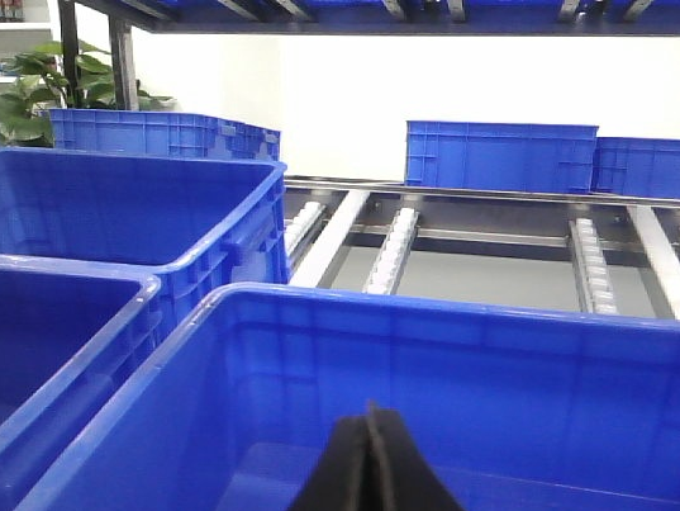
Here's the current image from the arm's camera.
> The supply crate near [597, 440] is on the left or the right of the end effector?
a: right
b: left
a
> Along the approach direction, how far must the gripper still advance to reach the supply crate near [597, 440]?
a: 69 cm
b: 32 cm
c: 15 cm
b
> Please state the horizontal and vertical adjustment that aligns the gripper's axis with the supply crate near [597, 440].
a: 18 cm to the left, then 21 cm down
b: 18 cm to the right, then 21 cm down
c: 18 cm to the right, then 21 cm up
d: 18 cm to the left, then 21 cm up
b
